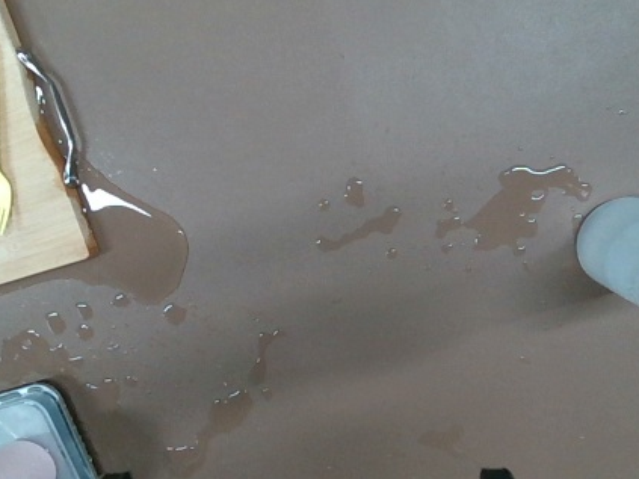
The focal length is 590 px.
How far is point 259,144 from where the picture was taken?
1.587ft

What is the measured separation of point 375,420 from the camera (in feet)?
1.68

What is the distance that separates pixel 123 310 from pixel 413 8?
14.08 inches

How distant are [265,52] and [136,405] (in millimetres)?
344

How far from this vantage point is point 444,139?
0.45 metres

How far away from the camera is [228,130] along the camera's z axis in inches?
19.18

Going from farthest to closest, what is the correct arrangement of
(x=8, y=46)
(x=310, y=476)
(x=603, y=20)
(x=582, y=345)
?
(x=310, y=476), (x=8, y=46), (x=582, y=345), (x=603, y=20)

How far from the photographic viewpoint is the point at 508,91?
0.44 meters

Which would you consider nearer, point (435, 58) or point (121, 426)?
point (435, 58)

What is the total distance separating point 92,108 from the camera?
0.51 metres

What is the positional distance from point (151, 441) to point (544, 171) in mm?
432

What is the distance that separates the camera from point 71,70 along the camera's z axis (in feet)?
1.65

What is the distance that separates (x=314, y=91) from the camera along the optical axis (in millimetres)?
466

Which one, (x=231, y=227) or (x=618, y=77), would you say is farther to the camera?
(x=231, y=227)

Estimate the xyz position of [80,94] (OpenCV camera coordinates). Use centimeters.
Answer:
(-20.1, -12.2, 50.6)

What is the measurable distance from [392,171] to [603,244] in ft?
0.55

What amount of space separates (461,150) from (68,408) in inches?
17.34

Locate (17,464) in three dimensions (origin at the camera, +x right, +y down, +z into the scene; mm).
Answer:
(-258, 192, 500)

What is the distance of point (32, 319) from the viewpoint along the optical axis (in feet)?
1.84

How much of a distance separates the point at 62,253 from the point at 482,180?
362 mm

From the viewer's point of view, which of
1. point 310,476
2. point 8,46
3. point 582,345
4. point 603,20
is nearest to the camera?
point 603,20

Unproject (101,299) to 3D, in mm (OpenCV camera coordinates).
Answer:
(-198, 56, 540)

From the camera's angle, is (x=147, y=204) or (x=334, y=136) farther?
(x=147, y=204)
